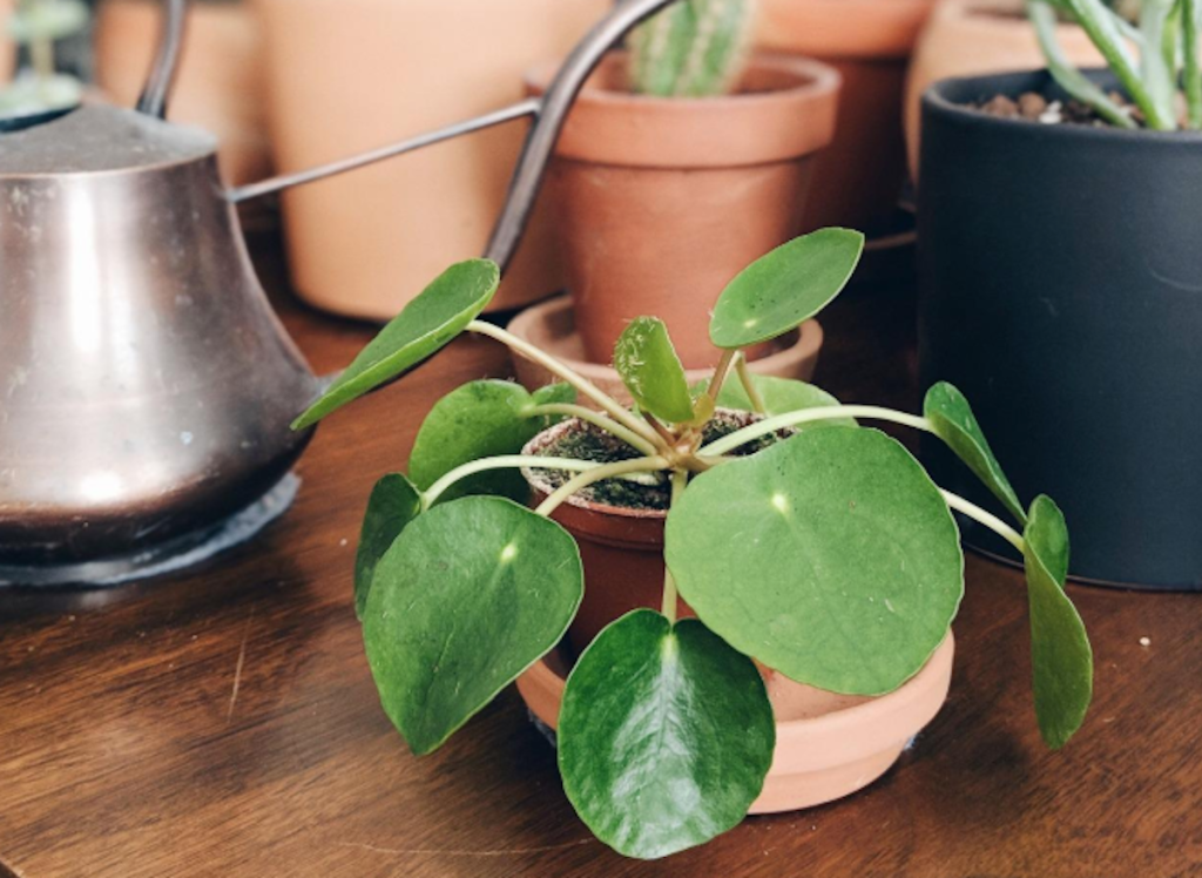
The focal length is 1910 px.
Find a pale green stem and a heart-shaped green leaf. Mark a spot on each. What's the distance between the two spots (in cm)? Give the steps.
Pale green stem: at (511, 465), depth ≈ 50.0 cm
Heart-shaped green leaf: at (822, 559), depth ≈ 44.8 cm
Offset in the image plane ≈ 7.8 cm
Depth offset = 50.0 - 44.8 = 5.2 cm
Distance = √(offset in the image plane² + depth offset²) = √(7.8² + 5.2²) = 9.4 cm
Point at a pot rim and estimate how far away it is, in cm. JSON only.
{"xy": [700, 119], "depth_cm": 71.3}
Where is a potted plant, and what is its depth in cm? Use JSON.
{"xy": [729, 548], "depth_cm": 44.5}
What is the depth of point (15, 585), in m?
0.625
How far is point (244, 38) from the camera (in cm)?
100.8
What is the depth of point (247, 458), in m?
0.624
